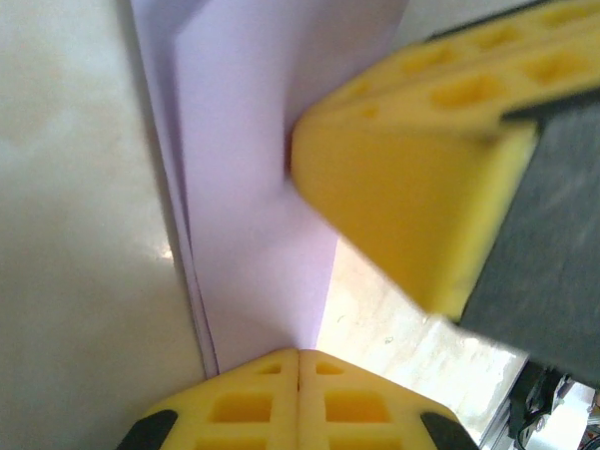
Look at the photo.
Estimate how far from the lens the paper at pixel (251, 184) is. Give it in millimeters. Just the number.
73

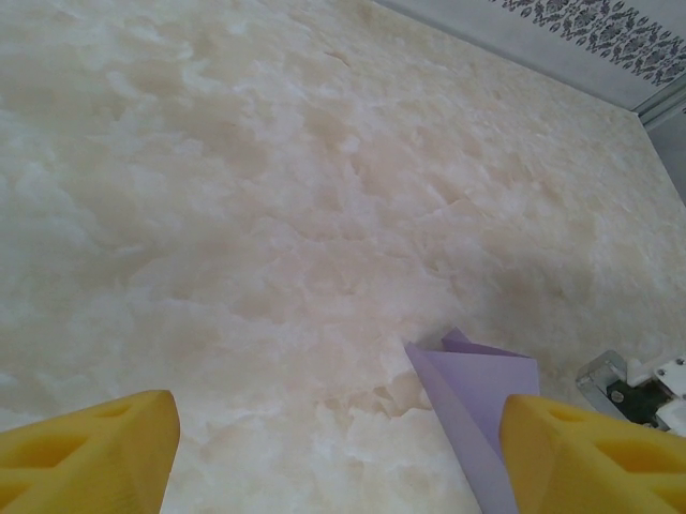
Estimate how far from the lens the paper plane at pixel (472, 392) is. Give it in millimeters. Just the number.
260

